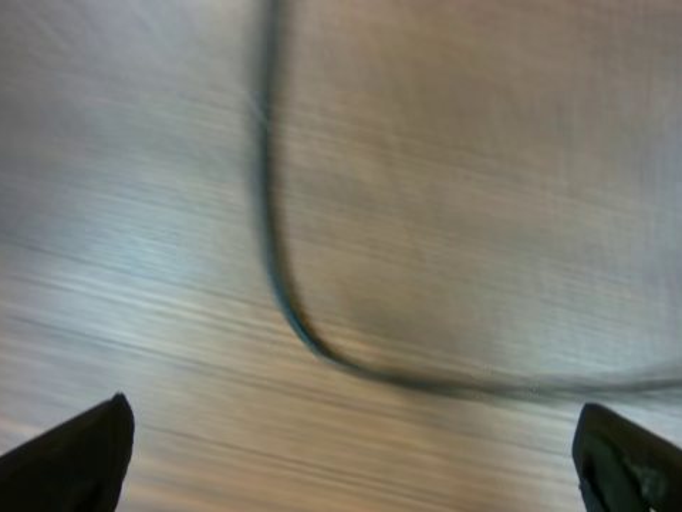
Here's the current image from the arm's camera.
- The point at x=478, y=73 and the point at x=533, y=448: which one is nearer to the camera?
= point at x=478, y=73
- does the point at x=479, y=488 sit closer to the lens than the point at x=613, y=364 does
Return a boolean.
= false
- how far the point at x=516, y=354 from the point at x=533, y=448
Give it in cm. A rough figure will do.
= 5
- ok so the point at x=516, y=354 and the point at x=472, y=161, which one is further away from the camera in this shot
= point at x=516, y=354
- Report the depth value at the point at x=340, y=333. Give it in cm. A rough figure will do.
= 17
- I want to know how far the point at x=472, y=161 is from the point at x=340, y=333. Give it in cm. A rough figure will do.
= 8
